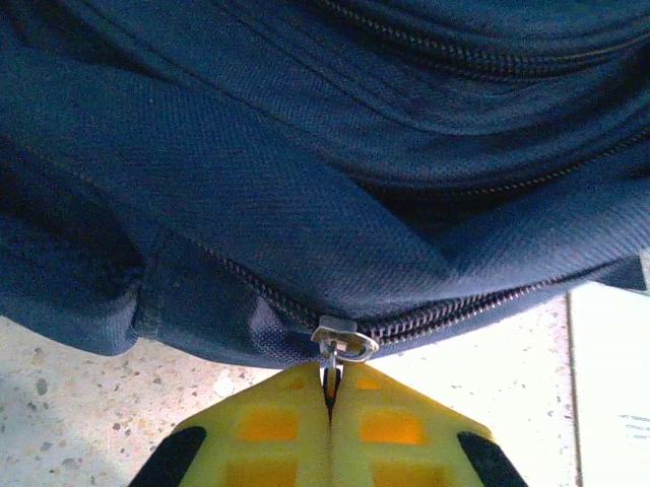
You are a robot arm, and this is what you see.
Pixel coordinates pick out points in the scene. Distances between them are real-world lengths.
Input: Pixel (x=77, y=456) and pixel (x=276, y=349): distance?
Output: Approximately 9.1cm
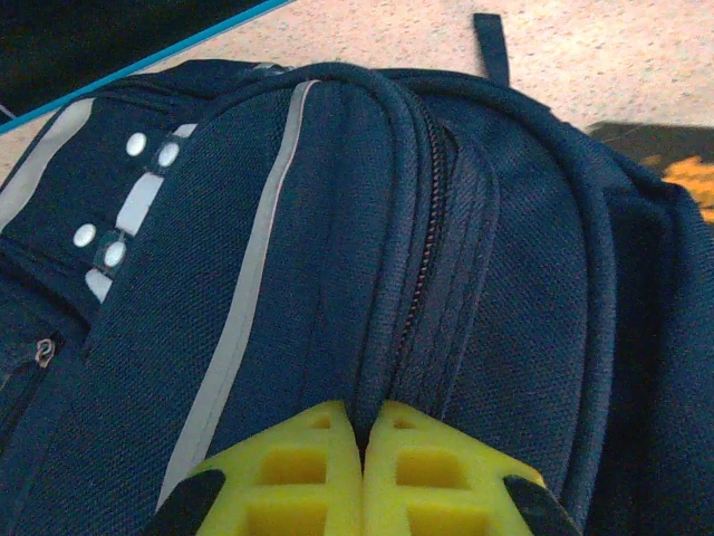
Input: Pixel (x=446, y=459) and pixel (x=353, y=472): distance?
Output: Approximately 1.6cm
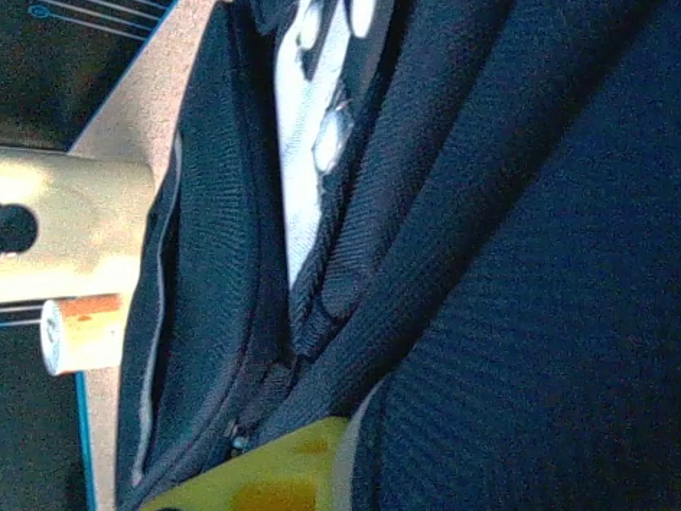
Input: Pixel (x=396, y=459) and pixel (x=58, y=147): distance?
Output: Approximately 81.6cm
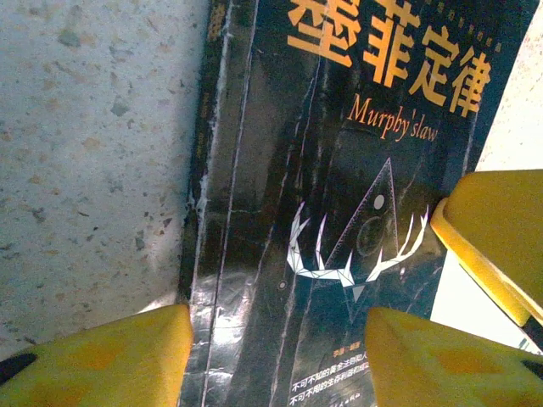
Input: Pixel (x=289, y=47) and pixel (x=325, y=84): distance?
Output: Approximately 1.6cm
